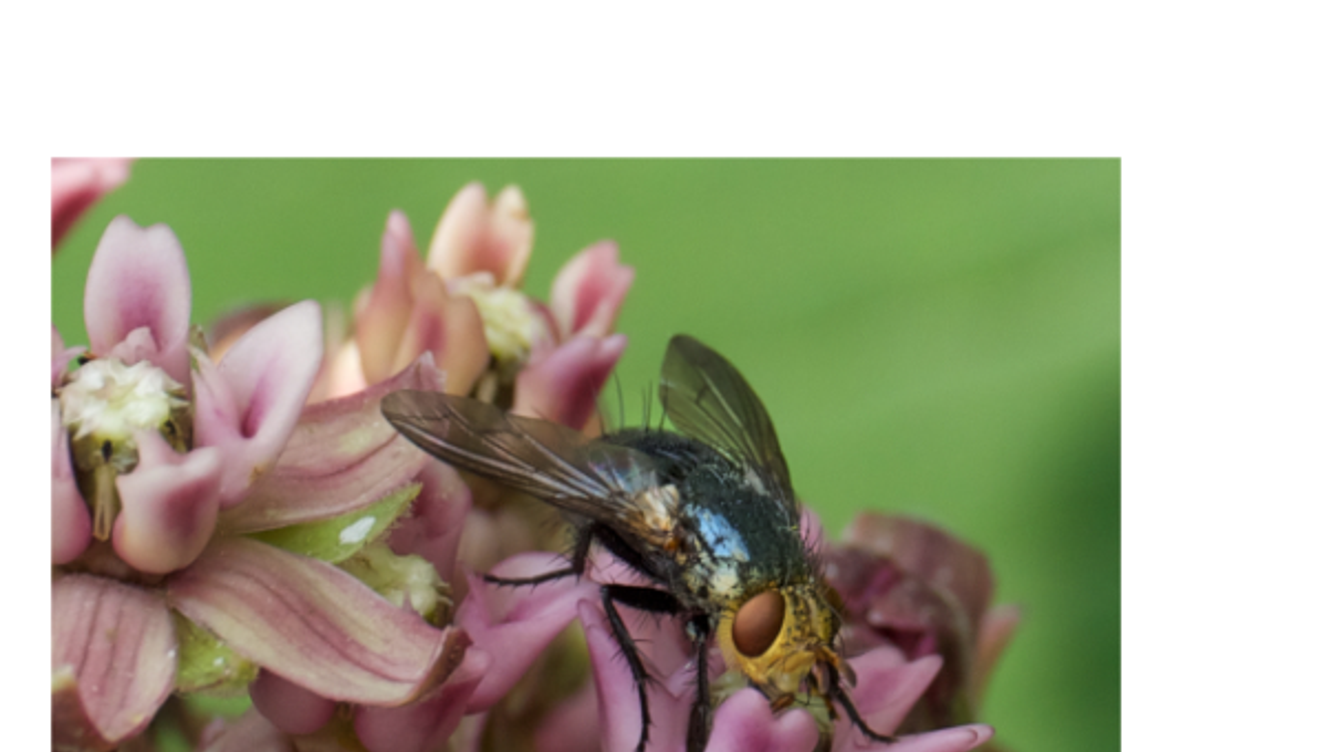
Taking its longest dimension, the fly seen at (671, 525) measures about 1.3 cm.
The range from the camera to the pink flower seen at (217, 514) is 4.6 cm.
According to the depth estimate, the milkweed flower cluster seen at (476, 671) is 4.6 cm from the camera.
